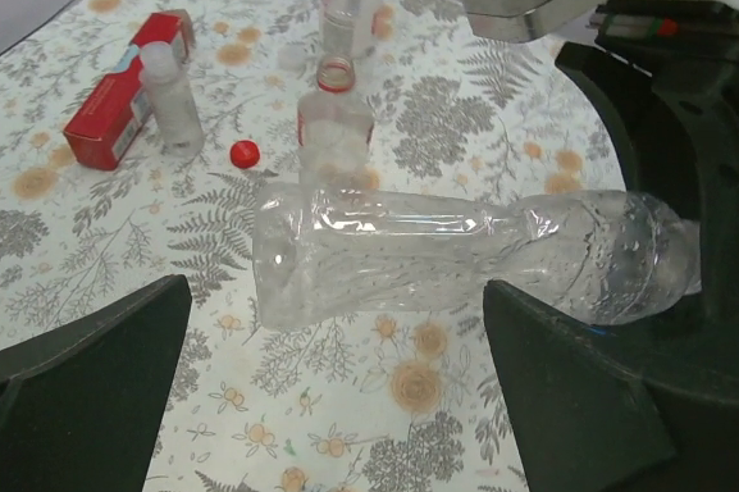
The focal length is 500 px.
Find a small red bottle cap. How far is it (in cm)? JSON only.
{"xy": [245, 154], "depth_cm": 50.3}
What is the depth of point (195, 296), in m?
0.433
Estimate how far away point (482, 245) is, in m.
0.172
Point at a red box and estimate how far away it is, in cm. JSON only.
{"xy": [109, 121], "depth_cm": 47.4}
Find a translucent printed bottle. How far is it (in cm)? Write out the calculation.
Location: (337, 121)
Opposite edges: (297, 119), (373, 119)
Apparent size = 373 − 297 = 76 px
Physical size ≈ 6.1 cm
Depth = focal length × physical size ÷ apparent size = 500 × 6.1 ÷ 76 = 40.1 cm
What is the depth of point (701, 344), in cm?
42.3
